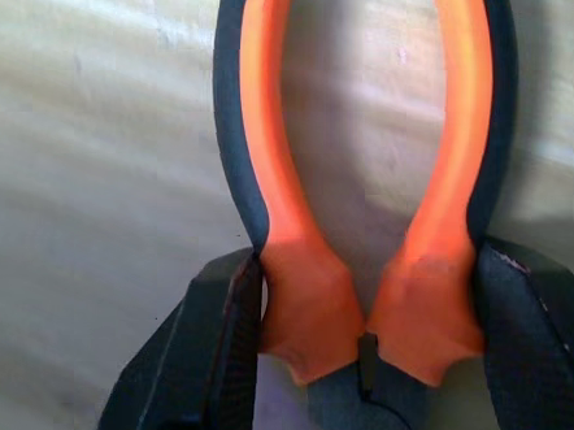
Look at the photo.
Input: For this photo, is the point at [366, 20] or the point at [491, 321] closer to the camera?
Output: point at [491, 321]
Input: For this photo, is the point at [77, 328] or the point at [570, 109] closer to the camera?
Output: point at [570, 109]
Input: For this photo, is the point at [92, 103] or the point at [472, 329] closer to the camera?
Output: point at [472, 329]
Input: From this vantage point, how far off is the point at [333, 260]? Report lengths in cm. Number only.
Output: 9.1
